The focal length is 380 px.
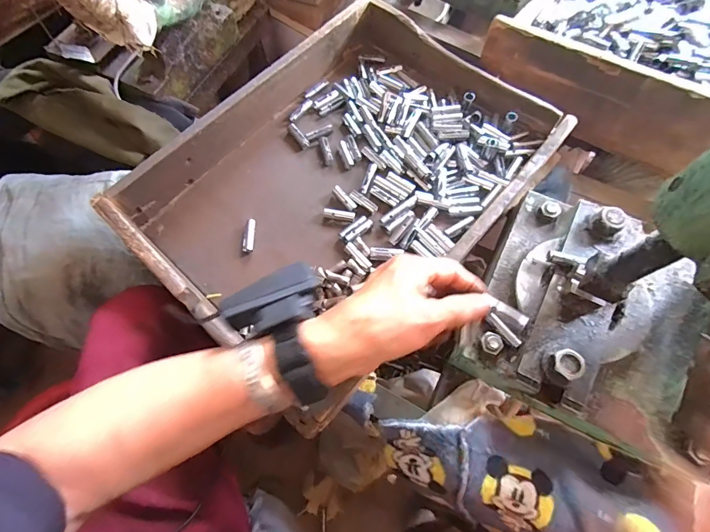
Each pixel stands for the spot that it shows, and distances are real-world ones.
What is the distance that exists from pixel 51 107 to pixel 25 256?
0.279m

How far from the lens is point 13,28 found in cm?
59.5

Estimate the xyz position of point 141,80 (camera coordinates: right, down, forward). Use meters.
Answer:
(-0.324, -0.281, 0.548)

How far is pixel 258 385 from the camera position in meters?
0.252

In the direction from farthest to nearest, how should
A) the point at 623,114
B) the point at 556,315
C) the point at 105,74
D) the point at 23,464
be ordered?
1. the point at 105,74
2. the point at 623,114
3. the point at 556,315
4. the point at 23,464

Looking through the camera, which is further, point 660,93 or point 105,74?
point 105,74

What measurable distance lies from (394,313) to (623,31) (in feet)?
1.764

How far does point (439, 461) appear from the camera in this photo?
1.235 feet

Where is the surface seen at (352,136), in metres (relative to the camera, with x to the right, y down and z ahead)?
(-0.005, -0.171, 0.495)

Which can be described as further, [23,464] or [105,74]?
[105,74]

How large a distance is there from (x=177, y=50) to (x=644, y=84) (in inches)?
24.58

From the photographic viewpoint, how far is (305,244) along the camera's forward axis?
0.445 m

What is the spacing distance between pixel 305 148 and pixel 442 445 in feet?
1.225

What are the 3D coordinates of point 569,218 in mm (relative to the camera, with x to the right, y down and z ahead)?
(228, -52, 425)

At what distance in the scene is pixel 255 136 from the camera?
1.659 ft

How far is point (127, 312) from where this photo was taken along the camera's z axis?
371 mm

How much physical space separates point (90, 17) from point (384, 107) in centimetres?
34.0

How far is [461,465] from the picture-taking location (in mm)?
370

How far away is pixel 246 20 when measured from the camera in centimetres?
68.5

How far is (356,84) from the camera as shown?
52.5 cm

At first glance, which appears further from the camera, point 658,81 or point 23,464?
point 658,81

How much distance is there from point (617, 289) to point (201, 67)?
2.147 ft

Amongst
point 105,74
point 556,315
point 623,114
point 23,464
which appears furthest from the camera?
point 105,74
